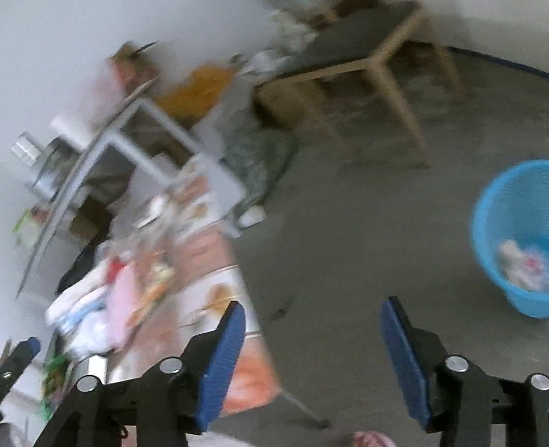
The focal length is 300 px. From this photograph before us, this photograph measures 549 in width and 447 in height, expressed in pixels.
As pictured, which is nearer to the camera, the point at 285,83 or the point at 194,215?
the point at 194,215

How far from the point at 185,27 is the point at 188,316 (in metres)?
2.168

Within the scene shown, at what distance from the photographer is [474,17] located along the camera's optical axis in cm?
74.0

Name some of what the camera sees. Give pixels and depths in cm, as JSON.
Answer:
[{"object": "blue basket", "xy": [546, 203], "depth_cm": 38.5}]

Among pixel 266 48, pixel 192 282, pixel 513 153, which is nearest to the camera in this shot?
pixel 192 282

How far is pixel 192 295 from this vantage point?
319mm

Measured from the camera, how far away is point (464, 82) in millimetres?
885

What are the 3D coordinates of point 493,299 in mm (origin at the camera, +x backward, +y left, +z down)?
(-485, -442, 156)

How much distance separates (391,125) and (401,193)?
0.357 m

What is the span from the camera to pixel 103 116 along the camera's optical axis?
929 mm

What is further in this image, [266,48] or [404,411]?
[266,48]

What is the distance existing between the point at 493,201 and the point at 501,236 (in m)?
0.096

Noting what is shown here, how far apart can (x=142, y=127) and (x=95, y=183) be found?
1.864 ft

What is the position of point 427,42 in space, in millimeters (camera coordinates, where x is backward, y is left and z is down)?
(-1152, -716, -904)

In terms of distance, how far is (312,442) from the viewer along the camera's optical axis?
1.859ft

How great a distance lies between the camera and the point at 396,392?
1.710ft

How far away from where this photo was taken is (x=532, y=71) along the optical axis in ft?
2.180

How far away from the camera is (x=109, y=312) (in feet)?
1.238
